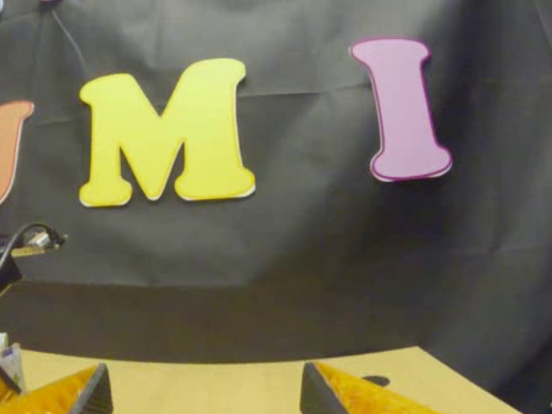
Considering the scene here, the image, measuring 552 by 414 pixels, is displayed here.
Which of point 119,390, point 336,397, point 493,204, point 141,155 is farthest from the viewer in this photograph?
point 141,155

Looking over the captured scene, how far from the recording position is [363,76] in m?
0.689

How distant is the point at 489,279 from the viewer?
0.634 m

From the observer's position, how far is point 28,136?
742 millimetres

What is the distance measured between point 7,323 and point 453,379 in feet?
2.725

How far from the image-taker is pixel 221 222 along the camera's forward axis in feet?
2.261

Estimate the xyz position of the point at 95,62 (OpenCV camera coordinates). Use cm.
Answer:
(-40.7, -38.3, 78.3)

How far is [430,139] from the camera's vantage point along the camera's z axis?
650mm

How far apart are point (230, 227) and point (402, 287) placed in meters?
0.332

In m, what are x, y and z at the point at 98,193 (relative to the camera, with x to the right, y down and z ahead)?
(-0.347, -0.029, 0.714)

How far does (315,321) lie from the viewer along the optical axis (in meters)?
0.667

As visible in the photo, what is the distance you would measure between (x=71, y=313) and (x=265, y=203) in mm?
439

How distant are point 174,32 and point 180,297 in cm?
64.5

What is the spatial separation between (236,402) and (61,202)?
0.544 m

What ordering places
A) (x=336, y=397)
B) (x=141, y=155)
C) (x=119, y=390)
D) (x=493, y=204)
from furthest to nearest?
(x=141, y=155), (x=493, y=204), (x=119, y=390), (x=336, y=397)

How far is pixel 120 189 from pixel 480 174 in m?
0.681

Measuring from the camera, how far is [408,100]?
662 millimetres

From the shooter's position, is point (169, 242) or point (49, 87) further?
point (49, 87)

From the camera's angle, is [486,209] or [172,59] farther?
[172,59]

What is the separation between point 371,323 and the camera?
66.5 cm

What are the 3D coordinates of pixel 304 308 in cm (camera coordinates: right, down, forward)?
(5.5, 20.1, 66.7)

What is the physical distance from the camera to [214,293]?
664mm

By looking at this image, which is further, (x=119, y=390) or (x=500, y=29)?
(x=500, y=29)
